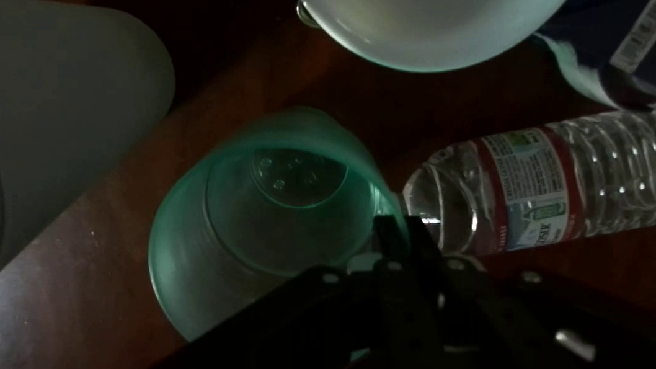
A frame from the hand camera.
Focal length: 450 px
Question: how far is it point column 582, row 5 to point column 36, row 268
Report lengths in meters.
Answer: About 0.365 meters apart.

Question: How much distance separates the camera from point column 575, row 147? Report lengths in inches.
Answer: About 9.1 inches from the camera.

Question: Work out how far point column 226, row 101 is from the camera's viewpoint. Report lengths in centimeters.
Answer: The depth is 27.1 centimeters.

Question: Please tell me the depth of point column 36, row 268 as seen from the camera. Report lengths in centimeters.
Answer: Its depth is about 31.4 centimeters.

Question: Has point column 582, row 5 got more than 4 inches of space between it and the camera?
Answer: Yes.

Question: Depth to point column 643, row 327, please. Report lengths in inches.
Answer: That's 4.0 inches.

